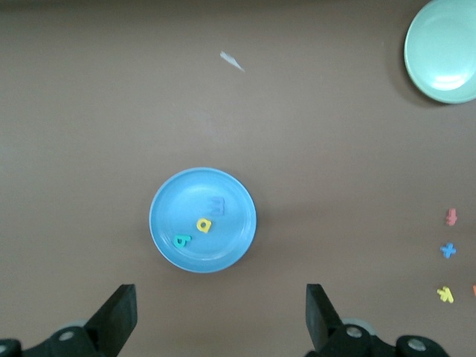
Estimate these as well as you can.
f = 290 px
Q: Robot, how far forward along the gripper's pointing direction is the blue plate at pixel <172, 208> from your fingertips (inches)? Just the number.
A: 15.0
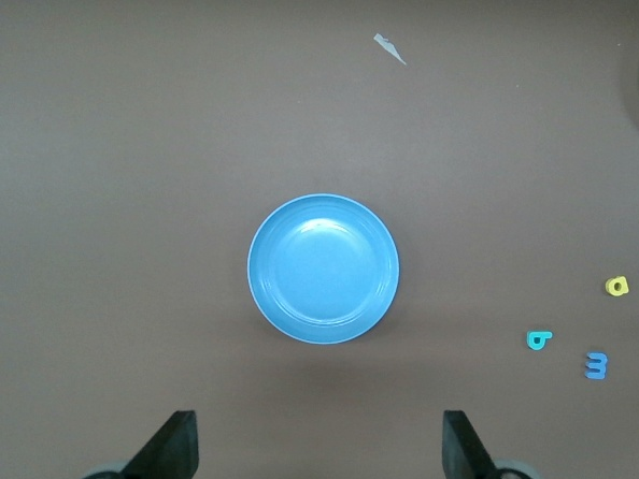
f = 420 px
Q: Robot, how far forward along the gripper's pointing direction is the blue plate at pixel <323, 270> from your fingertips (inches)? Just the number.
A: 15.8
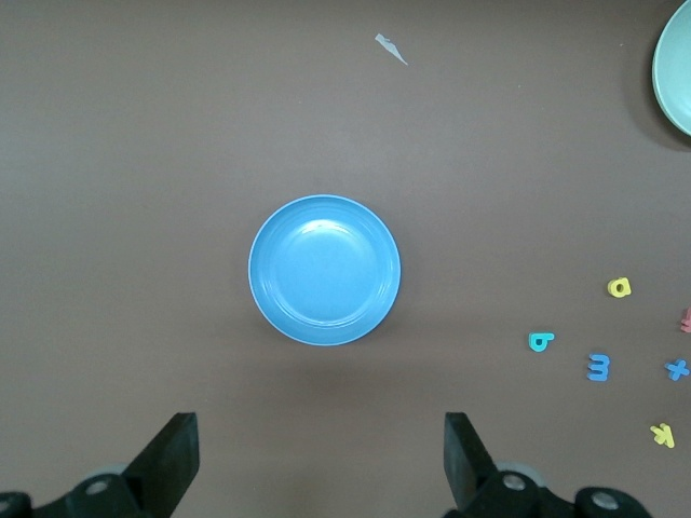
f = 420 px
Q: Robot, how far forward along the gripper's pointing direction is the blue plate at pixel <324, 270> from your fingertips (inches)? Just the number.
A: 15.8
